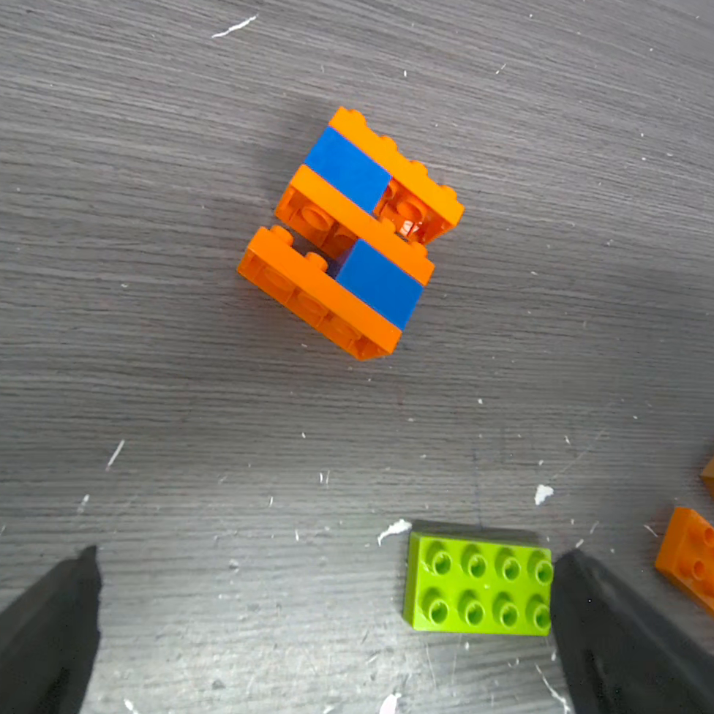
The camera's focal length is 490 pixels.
Going 10 centimetres along the direction the fingers point: short of the blue brick at <336, 160> still? yep
Going 20 centimetres along the direction the fingers point: short of the green two-by-four brick at <478, 587> still? nope
Move the end effector until it points at the blue brick at <336, 160> — how far in each direction, sideways and vertical? [cm] Reply in plain English. You'd go 0.9 centimetres right and 5.3 centimetres up.
Lateral offset direction of the green two-by-four brick at <478, 587> relative to the TCP: left or right? Reply in plain English. right
